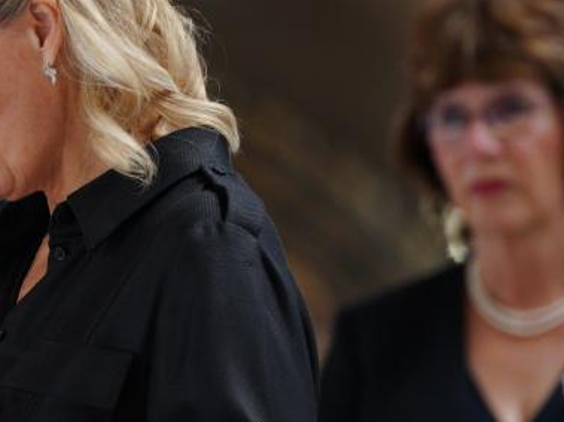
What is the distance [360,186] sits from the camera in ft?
55.2

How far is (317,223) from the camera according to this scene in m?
16.4

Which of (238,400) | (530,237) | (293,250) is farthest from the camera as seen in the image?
(293,250)

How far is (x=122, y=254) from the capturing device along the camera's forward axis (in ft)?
13.2

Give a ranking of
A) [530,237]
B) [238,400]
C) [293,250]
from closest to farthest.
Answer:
[238,400] → [530,237] → [293,250]

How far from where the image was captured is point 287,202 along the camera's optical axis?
1655 centimetres

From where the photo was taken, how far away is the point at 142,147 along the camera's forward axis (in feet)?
13.4

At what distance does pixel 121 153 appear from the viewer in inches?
158

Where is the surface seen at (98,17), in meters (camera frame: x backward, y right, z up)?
(-4.09, -0.20, 0.22)

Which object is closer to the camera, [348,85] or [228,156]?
[228,156]

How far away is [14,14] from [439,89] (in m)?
3.30

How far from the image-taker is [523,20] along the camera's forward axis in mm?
7205

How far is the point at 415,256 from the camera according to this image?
16416 millimetres

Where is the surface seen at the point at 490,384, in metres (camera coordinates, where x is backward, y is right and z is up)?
(-6.84, 0.39, -0.32)

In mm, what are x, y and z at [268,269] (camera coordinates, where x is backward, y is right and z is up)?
(-4022, -15, -65)

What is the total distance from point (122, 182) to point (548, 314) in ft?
9.74

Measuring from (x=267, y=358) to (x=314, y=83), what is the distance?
13.6 meters

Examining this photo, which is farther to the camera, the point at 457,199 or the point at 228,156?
the point at 457,199

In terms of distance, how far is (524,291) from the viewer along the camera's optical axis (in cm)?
701

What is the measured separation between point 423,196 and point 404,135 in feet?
0.84

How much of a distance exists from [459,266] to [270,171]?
9.58 meters

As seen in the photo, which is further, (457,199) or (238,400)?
(457,199)

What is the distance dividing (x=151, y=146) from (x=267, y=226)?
0.17 metres
